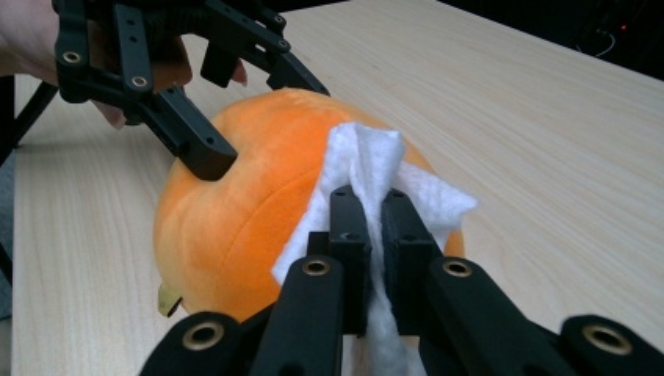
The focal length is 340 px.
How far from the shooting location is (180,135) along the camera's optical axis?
0.441ft

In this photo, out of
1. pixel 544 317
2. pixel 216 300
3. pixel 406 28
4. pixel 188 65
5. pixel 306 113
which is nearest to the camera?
pixel 216 300

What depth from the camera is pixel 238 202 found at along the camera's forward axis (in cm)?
11.7

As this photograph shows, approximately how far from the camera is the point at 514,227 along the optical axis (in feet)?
0.73

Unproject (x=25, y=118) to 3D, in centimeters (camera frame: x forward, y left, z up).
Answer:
(25.1, 22.7, 5.2)

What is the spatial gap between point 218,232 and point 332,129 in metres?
0.06

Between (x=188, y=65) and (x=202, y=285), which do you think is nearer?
(x=202, y=285)

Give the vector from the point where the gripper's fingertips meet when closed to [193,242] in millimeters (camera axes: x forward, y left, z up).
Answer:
(14, 60, -14)

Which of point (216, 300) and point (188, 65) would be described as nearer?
point (216, 300)

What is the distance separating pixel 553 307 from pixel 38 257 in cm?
29.5

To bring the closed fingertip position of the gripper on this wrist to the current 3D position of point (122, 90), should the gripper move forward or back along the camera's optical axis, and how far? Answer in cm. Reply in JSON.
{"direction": "forward", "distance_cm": 2.3}

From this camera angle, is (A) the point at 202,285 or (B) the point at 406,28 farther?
(B) the point at 406,28

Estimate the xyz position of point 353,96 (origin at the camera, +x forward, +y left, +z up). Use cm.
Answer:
(34.3, -2.2, 9.2)

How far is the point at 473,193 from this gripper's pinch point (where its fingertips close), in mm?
163

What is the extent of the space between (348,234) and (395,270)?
1.3 cm

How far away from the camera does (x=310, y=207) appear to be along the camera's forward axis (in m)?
0.10

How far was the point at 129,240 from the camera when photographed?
21.0cm

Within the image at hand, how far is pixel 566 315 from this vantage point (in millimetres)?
180

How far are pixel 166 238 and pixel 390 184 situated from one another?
0.305 ft

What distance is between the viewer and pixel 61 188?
9.54 inches

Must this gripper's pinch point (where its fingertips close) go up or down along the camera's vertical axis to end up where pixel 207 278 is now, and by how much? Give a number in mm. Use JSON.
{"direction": "down", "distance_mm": 22}

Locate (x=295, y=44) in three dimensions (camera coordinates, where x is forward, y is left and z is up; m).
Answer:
(0.437, 0.047, 0.184)

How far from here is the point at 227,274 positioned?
0.10 m

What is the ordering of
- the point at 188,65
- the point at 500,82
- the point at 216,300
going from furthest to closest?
1. the point at 500,82
2. the point at 188,65
3. the point at 216,300

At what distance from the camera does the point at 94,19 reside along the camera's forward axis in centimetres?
15.4

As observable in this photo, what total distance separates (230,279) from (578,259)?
8.22 inches

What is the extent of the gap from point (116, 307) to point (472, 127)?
0.30 metres
